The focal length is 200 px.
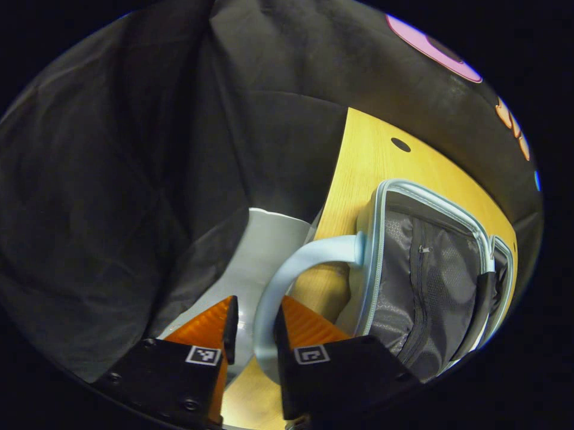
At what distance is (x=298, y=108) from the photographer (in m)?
0.47

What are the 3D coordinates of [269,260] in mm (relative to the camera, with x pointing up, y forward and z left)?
(-225, 806, 70)

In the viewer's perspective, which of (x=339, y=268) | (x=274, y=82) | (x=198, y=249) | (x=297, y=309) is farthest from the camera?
(x=198, y=249)

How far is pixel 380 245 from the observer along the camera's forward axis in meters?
0.13

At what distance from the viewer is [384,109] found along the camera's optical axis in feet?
1.31

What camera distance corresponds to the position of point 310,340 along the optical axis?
7.5cm

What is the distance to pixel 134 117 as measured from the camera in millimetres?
206

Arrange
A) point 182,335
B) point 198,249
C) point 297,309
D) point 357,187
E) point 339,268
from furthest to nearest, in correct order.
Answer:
1. point 198,249
2. point 357,187
3. point 339,268
4. point 297,309
5. point 182,335

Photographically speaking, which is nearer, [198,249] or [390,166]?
[390,166]

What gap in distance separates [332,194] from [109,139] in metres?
0.35

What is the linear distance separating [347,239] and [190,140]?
1.527 ft

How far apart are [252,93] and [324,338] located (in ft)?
1.93

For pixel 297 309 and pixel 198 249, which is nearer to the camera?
pixel 297 309

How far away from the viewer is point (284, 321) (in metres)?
0.09

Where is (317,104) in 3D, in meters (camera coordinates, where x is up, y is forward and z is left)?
(0.350, 0.450, -0.100)

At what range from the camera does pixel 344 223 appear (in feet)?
0.74

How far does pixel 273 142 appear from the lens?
591mm

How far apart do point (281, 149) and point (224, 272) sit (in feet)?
1.98

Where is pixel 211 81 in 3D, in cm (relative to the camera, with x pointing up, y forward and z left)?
(39.1, 34.5, 17.1)

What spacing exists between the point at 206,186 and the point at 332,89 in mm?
509

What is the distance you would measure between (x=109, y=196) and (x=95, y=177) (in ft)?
0.17

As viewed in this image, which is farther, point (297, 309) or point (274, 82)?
point (274, 82)

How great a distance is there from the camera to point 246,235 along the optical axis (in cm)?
85.3
